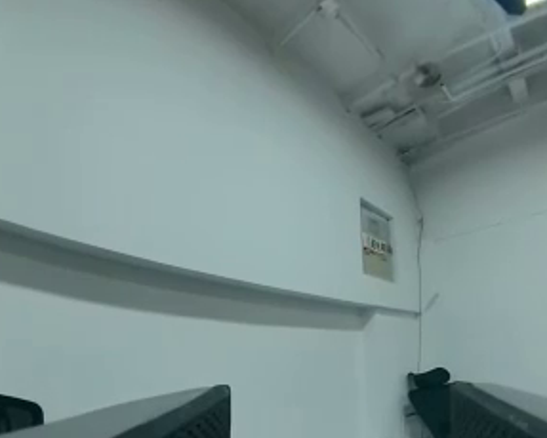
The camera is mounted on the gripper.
- From the camera, how far is the spot at pixel (445,200)?
[A] 1.4 metres [B] 2.3 metres
- B
- From the camera, how far is the spot at pixel (284,50)?
[A] 1.9 metres [B] 6.8 metres [C] 1.0 metres [D] 3.6 metres
- A
- From the camera, how far is the spot at pixel (481,250)?
[A] 1.9 metres [B] 3.9 metres
- A
- From the camera, how far is the spot at pixel (77,328)?
[A] 0.9 metres [B] 1.7 metres [C] 0.5 metres
- A
- From the camera, how far is the spot at pixel (355,328)?
[A] 3.6 metres [B] 0.4 metres [C] 1.7 metres [D] 0.8 metres
- C
- From the camera, how far is the spot at pixel (441,143)?
[A] 2.5 metres [B] 1.2 metres
- A
- The spot at pixel (284,50) is how far from the spot at pixel (441,143)?
[A] 3.0 metres [B] 1.7 metres
- B
- Any idea how far the spot at pixel (445,200) is from the spot at pixel (355,328)?
[A] 1.5 metres [B] 3.1 metres
- A
